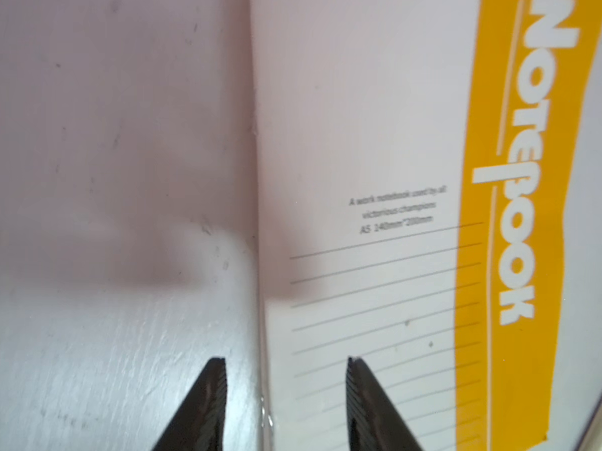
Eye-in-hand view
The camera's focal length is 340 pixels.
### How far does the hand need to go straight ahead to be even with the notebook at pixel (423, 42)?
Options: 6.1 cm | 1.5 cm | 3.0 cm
6.1 cm

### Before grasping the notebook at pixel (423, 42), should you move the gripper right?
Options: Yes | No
Yes

